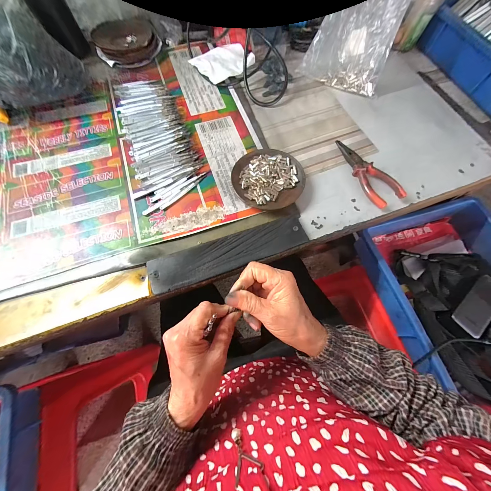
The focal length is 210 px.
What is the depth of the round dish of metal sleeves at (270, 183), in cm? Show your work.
Endpoints: (230, 179), (305, 179)
Real size ≈ 12.3 cm
Size in the image = 305 - 230 = 75 px
Distance = focal length × real size / size in the image = 210 × 12.3 / 75 = 34.4 cm
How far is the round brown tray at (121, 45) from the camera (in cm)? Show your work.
Endpoints: (91, 41), (161, 41)
Real size ≈ 14.5 cm
Size in the image = 161 - 91 = 70 px
Distance = focal length × real size / size in the image = 210 × 14.5 / 70 = 43.5 cm
